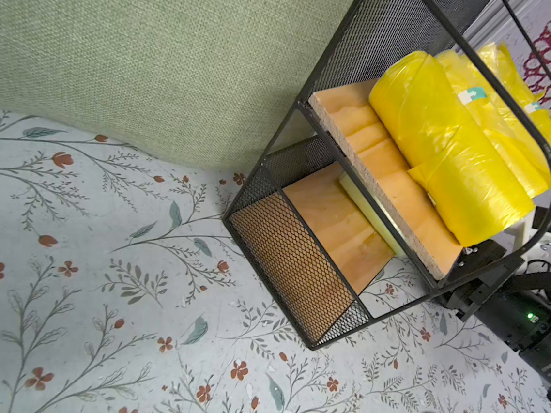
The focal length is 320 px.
Sorting the image centre and the yellow roll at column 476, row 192 by x ascending, which comes first, the object or the centre?
the centre

Which way should the wrist camera pan, right or left, to bring the yellow roll to the middle of the image?
right

